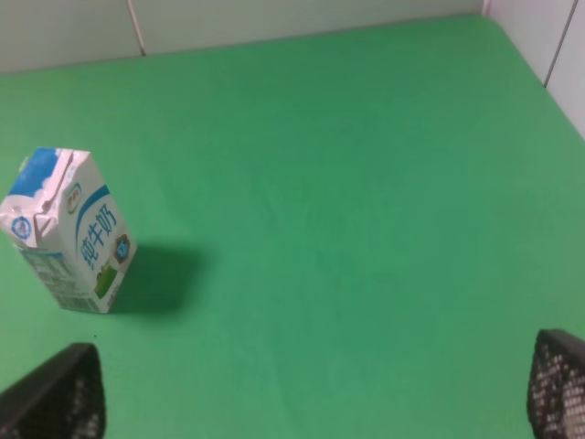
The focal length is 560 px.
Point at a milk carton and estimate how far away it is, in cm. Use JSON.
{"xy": [69, 242], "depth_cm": 36.3}
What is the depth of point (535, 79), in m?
0.585
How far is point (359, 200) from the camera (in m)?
0.486
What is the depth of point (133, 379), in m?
0.386
